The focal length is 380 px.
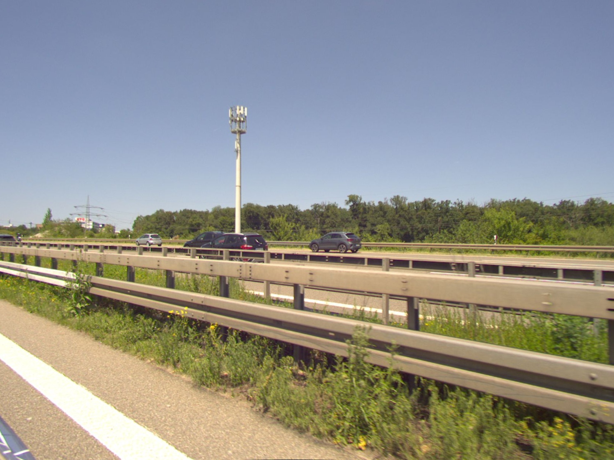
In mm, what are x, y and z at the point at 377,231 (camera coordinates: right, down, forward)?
(6435, 148, 35177)

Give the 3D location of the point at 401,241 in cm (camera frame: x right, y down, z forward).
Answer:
(810, 94, 3335)

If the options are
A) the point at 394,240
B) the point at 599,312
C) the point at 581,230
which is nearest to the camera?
the point at 599,312

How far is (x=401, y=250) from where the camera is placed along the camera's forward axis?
95.5 ft

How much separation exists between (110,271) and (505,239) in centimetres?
2696

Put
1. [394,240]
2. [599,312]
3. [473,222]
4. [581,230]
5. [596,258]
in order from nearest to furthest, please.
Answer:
[599,312], [596,258], [581,230], [473,222], [394,240]

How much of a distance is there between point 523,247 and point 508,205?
5190 millimetres

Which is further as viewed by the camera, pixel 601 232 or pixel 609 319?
pixel 601 232

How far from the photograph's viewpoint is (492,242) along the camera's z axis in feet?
93.5

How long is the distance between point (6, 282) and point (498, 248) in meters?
25.0

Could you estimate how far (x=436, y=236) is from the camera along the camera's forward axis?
3455 cm

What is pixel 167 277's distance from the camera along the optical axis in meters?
8.81

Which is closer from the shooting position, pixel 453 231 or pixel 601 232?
pixel 601 232

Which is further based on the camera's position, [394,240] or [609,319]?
[394,240]

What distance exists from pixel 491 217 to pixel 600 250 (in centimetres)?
1053

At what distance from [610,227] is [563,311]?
28.2m

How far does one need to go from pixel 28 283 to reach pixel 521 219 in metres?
28.9

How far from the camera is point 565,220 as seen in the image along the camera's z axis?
26441 millimetres

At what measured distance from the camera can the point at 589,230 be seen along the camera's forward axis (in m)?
26.3

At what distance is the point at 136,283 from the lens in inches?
385

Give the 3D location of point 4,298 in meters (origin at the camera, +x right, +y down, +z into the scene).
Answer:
(-6.92, 1.53, 8.53)

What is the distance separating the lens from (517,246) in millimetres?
23941

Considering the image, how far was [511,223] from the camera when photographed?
27.9m
